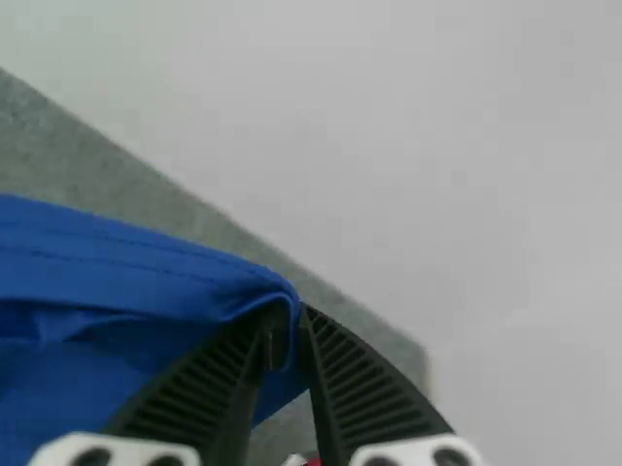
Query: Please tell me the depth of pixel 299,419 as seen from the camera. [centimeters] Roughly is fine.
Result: Close to 48 centimeters.
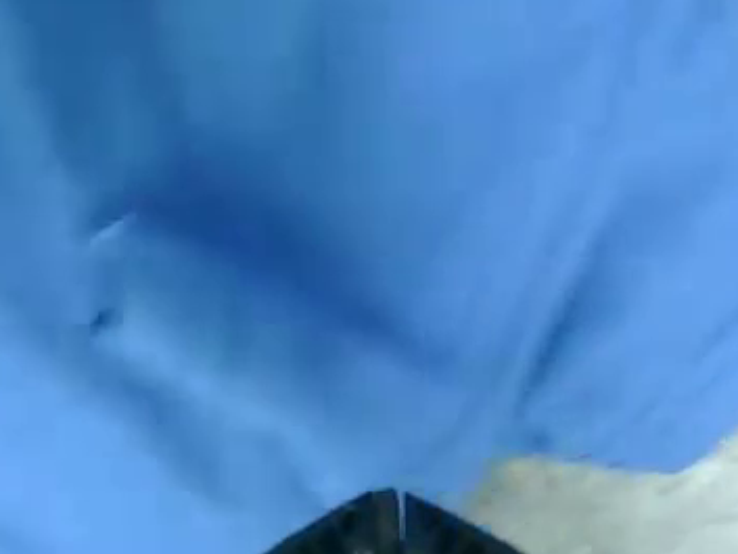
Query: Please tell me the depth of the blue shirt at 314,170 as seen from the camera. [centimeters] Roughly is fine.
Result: Close to 16 centimeters.
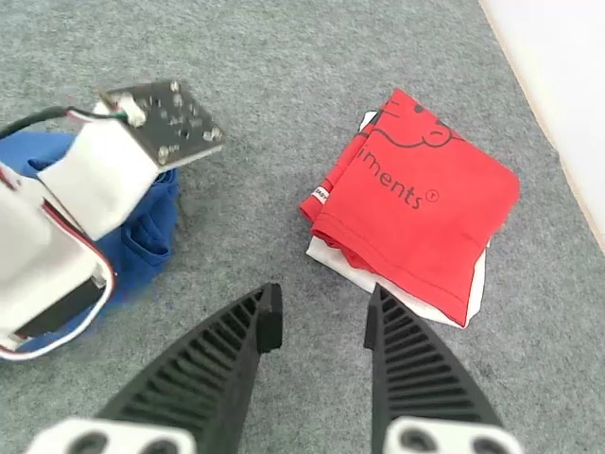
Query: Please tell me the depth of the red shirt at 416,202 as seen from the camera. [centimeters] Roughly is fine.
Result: Close to 37 centimeters.
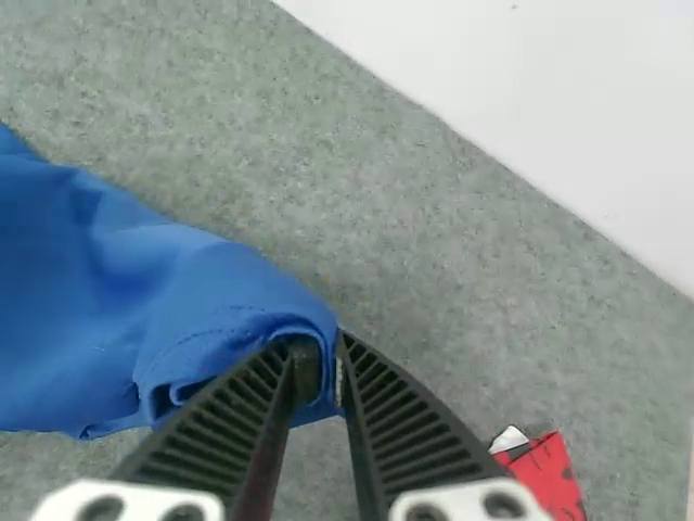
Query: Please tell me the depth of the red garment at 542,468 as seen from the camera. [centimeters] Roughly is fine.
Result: Close to 37 centimeters.
